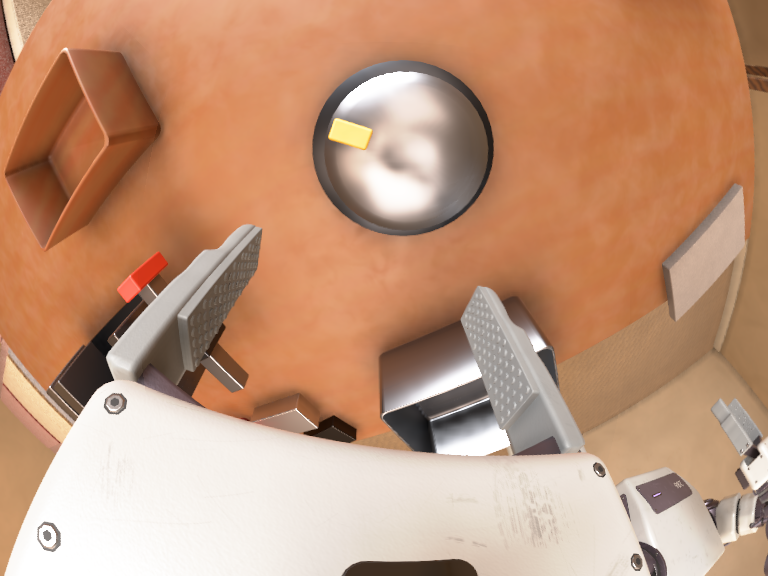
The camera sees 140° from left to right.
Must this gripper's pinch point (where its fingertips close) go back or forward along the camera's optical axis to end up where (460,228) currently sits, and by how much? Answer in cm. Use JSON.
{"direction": "forward", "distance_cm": 14.3}

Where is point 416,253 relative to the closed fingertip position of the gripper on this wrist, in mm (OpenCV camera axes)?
(39, -28, 155)

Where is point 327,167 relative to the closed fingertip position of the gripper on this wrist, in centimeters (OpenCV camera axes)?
(-3.5, -8.4, 7.3)

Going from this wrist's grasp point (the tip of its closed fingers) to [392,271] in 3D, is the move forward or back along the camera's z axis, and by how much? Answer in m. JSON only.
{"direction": "forward", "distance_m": 0.165}

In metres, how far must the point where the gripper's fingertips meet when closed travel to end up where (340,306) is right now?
0.189

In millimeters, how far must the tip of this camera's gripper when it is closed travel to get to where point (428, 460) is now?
106

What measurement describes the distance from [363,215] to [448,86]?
0.388 ft

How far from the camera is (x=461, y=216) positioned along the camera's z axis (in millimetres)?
283

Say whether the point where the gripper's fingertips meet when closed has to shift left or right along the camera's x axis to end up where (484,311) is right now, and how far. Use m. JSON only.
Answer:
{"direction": "right", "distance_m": 0.053}

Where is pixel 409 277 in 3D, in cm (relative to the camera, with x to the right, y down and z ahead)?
(2.6, -1.1, 31.5)

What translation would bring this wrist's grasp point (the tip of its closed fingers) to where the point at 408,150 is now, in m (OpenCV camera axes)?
(0.024, -0.092, 0.060)

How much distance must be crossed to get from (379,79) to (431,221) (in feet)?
0.379

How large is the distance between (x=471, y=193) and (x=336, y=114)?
118 mm

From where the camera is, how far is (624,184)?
262 mm

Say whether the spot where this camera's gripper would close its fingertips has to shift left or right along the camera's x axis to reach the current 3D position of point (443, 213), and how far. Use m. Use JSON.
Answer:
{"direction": "right", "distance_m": 0.053}

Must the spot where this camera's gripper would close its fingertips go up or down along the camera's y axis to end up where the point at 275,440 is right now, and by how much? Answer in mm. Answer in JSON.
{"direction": "down", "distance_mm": 28}

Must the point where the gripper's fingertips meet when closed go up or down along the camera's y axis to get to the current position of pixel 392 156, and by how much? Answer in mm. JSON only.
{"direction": "up", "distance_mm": 88}

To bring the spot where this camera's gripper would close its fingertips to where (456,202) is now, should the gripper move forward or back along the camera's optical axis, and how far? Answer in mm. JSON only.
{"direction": "forward", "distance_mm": 84}

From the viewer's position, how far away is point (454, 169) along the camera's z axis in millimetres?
215

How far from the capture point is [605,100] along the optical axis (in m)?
0.218
